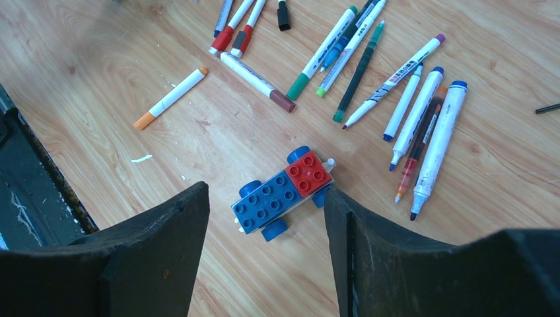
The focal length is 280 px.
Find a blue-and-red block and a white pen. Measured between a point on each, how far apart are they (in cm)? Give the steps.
Blue-and-red block: pixel (271, 197), depth ~ 26.5 cm
White pen: pixel (442, 132), depth ~ 26.1 cm
Gap in the image plane ~ 17.0 cm
Depth gap = 26.5 - 26.1 = 0.4 cm
Distance = sqrt(gap in the image plane**2 + depth gap**2) = sqrt(17.0**2 + 0.4**2) = 17.0 cm
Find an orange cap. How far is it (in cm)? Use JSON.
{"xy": [148, 118], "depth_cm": 37.2}
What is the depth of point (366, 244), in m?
0.08
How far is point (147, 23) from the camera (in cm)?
40.9
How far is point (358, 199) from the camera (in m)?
0.29
